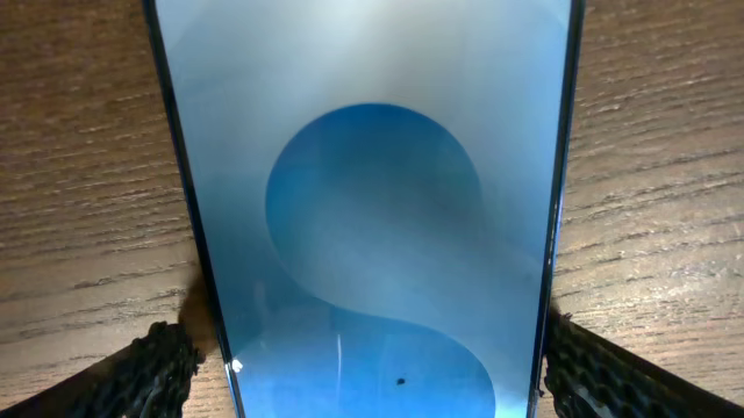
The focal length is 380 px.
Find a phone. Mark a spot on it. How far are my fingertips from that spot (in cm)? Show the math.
Where the fingertips would meet: pixel (368, 343), depth ≈ 9.5 cm
Phone: pixel (370, 112), depth ≈ 7.5 cm
Forward = object depth - fingertip depth = 7.5 - 9.5 = -2.0 cm
Right of the fingertips ≈ 0.0 cm
Down from the fingertips ≈ -5.3 cm
Distance = √(forward² + right² + down²) = √((-2.0)² + 0.0² + (-5.3)²) = 5.7 cm
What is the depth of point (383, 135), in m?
0.076
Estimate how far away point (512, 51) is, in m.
0.072
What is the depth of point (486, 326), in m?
0.090
